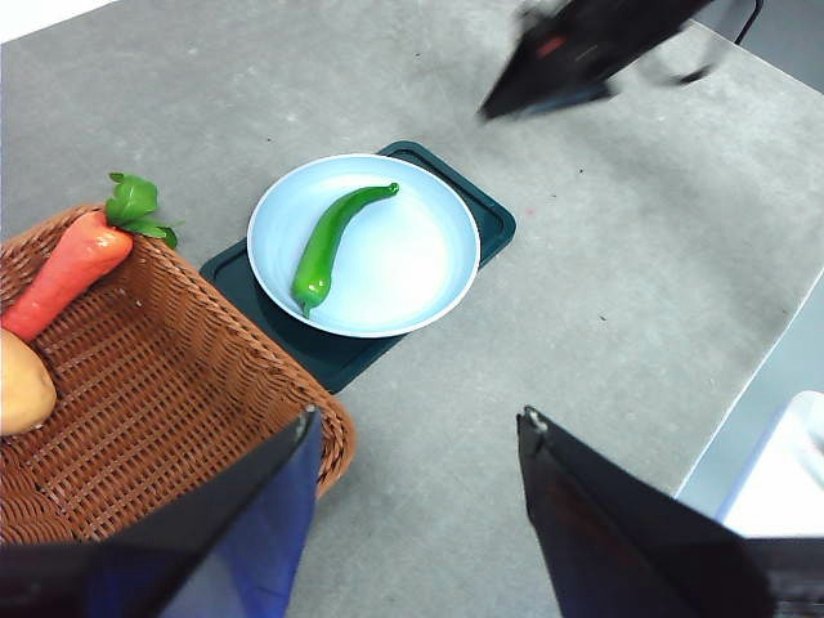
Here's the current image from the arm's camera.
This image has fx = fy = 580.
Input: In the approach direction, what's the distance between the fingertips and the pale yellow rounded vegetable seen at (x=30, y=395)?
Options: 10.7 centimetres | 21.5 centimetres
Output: 21.5 centimetres
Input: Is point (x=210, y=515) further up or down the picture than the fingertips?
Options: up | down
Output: down
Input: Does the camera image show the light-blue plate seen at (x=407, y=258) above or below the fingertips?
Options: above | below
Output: above
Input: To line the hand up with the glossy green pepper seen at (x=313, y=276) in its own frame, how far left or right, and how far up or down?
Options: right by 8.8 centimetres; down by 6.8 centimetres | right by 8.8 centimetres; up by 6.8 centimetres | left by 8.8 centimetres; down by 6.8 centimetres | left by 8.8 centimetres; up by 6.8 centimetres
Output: left by 8.8 centimetres; down by 6.8 centimetres
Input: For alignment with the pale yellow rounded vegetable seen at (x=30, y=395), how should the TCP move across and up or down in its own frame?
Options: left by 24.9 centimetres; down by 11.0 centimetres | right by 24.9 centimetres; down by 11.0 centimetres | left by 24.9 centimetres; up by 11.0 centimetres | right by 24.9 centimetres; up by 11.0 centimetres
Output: left by 24.9 centimetres; down by 11.0 centimetres
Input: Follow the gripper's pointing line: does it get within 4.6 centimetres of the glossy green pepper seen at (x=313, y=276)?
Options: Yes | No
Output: No
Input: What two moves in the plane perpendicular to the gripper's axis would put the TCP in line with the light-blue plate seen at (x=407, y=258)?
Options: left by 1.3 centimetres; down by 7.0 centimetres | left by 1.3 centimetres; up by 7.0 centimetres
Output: left by 1.3 centimetres; down by 7.0 centimetres
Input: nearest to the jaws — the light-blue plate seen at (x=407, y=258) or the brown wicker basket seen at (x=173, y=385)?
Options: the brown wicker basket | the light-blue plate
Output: the brown wicker basket
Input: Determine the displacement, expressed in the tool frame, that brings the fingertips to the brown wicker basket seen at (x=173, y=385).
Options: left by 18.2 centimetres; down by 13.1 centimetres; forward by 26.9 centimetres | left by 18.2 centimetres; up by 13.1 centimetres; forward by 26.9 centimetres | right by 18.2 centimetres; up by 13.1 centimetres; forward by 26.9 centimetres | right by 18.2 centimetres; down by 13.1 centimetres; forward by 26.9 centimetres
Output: left by 18.2 centimetres; down by 13.1 centimetres; forward by 26.9 centimetres
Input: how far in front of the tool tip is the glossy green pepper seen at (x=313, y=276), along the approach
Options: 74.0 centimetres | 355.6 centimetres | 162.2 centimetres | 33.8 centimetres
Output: 33.8 centimetres
